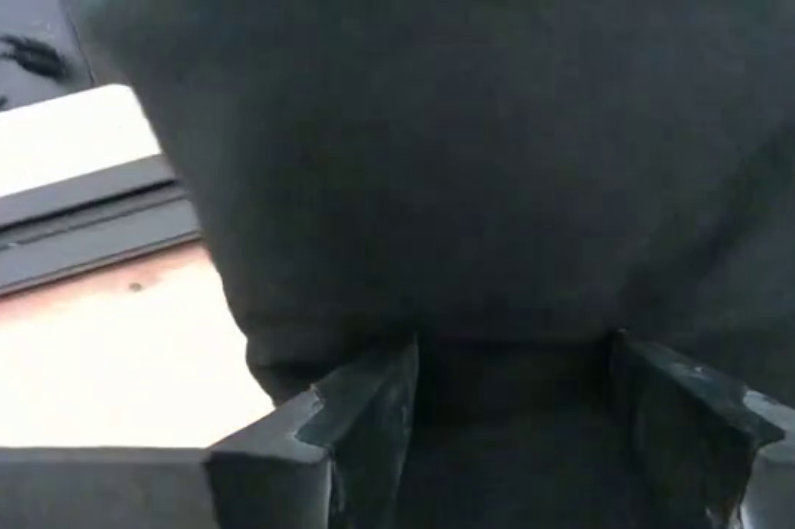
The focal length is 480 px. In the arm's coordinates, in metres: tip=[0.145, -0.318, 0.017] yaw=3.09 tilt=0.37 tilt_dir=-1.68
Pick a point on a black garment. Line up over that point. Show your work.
Black garment: pixel (580, 177)
Going straight down, the gripper lands at: (512, 351)
Gap right in the image ≈ 0.011 m
Gap up in the image ≈ 0.037 m
Image right, in the arm's axes = (cos(yaw), sin(yaw)) = (cos(3.09), sin(3.09)) = (-0.999, 0.052)
Image up, in the arm's axes = (-sin(yaw), cos(yaw)) = (-0.052, -0.999)
Move = gap right × image right + gap up × image up = 0.011 × (-0.999, 0.052) + 0.037 × (-0.052, -0.999) = (-0.013, -0.036) m
Goal = tip + move = (0.145, -0.318) + (-0.013, -0.036) = (0.132, -0.354) m
Distance to move = √((-0.013)² + (-0.036)²) = 0.038 m
Already lined up (within 0.02 m)? 0.038 ≥ 0.02, so no
